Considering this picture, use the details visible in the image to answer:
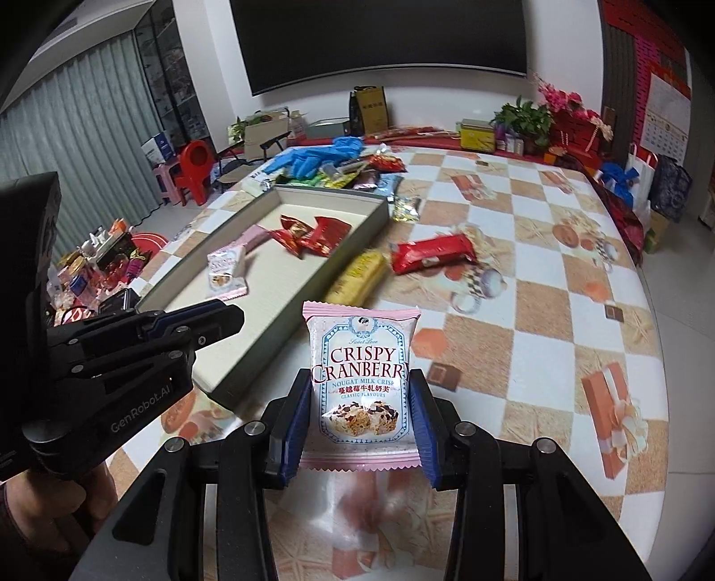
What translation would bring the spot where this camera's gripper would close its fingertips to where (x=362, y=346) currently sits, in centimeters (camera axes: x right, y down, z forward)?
(0.0, -2.0, -1.3)

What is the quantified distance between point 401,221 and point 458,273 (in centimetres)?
11.4

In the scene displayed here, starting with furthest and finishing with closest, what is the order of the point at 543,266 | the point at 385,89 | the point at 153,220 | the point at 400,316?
the point at 153,220
the point at 385,89
the point at 543,266
the point at 400,316

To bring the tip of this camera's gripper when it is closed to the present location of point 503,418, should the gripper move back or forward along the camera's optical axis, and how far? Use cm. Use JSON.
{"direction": "forward", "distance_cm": 3.8}

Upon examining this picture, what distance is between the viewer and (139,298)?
1.002 ft

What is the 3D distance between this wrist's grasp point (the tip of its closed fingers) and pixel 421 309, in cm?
13.0

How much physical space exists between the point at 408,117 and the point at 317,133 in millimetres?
577

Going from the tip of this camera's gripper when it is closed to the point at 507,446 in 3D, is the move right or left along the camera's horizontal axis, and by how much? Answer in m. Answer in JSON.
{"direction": "right", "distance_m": 0.044}

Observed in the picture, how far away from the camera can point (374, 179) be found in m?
0.401

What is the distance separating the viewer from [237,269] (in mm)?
294

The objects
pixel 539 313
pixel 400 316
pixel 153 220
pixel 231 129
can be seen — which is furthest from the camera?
pixel 153 220

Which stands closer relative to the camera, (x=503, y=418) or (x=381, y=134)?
(x=503, y=418)

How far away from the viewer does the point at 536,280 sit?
0.242 metres

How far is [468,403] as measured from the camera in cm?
18.0

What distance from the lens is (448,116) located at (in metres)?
1.265

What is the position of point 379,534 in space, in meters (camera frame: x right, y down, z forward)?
(0.012, 0.144, 0.129)

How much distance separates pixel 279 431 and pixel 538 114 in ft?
4.823

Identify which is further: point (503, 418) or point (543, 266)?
point (543, 266)

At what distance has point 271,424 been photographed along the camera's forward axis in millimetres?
79

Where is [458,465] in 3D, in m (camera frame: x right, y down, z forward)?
(0.027, 0.044, 0.064)

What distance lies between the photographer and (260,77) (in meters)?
1.376

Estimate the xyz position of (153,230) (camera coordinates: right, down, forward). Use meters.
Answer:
(-1.911, -0.695, 1.941)

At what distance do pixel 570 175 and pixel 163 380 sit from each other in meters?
0.647

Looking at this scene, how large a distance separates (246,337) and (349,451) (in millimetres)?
184

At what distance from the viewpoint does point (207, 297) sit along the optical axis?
0.287 metres

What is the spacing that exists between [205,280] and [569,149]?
1524 millimetres

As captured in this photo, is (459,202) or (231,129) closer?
(459,202)
